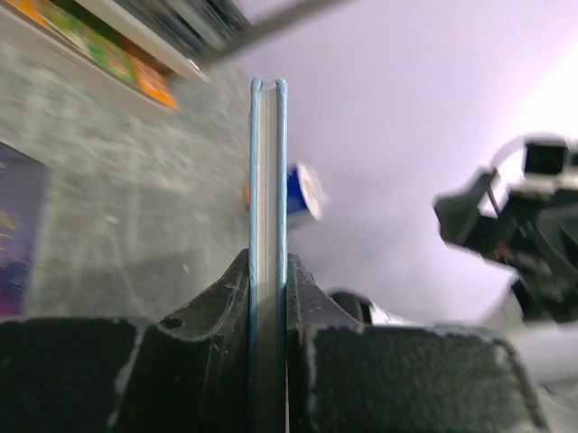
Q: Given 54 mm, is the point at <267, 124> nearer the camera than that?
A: No
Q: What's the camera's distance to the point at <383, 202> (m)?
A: 0.782 m
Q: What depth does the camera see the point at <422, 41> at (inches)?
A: 29.5 in
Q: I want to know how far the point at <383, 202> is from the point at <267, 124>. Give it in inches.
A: 27.6 in
